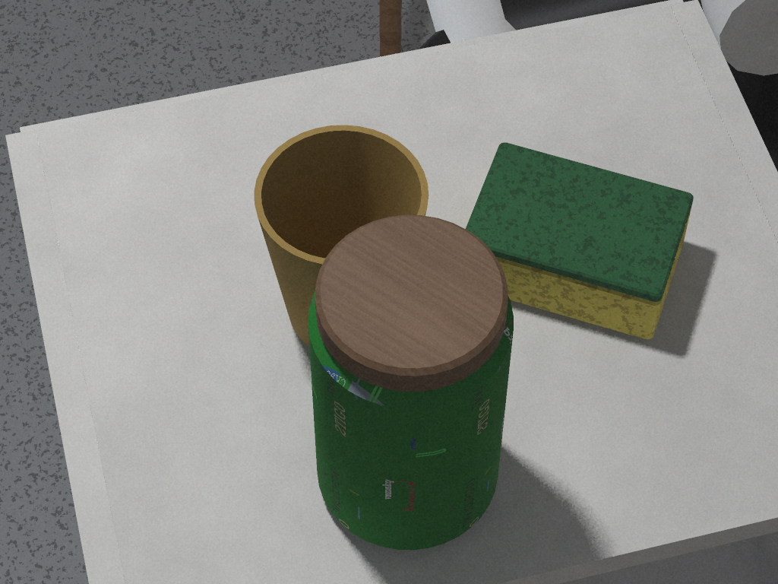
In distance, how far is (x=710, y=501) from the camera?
0.809m

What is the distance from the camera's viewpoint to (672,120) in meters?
0.923

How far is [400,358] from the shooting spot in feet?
2.234

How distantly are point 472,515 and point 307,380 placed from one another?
0.342 feet

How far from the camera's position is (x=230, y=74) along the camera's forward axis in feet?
8.602

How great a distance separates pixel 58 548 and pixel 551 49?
142.2 centimetres

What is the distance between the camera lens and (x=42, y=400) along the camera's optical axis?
7.660ft

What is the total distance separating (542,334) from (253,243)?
140 mm

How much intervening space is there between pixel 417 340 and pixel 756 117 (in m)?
0.655

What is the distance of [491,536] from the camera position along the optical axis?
80.0 cm

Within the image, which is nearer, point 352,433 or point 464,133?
point 352,433

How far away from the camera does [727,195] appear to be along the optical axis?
89.8 centimetres

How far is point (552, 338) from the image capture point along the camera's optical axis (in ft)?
2.802

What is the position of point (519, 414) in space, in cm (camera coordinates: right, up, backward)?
(5.7, -5.3, -83.2)

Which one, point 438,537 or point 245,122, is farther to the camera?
point 245,122

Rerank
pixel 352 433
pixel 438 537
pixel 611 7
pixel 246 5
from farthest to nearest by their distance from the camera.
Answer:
pixel 246 5
pixel 611 7
pixel 438 537
pixel 352 433

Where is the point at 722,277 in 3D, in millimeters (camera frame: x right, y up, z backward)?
(153, 6, -872)

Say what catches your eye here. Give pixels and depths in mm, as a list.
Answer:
- jar (409, 379): 682 mm
